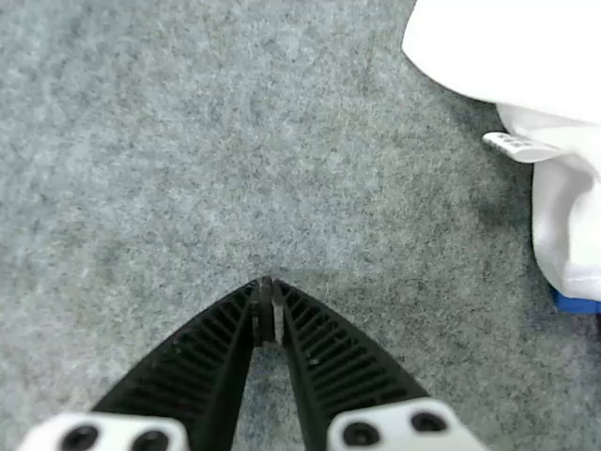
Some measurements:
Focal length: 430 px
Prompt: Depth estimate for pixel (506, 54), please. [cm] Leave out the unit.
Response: 12.5

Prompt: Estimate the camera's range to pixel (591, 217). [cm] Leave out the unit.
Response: 11.6

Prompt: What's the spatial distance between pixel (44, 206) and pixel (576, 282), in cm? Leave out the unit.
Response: 16.0

